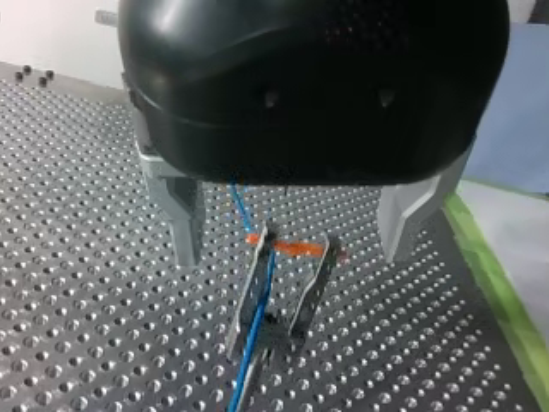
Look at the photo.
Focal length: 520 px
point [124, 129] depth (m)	0.622
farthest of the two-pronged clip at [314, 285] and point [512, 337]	point [512, 337]
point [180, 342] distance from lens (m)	0.356
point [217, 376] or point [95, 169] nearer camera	point [217, 376]
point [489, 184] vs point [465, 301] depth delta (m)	0.313
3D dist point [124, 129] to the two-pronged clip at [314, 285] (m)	0.481
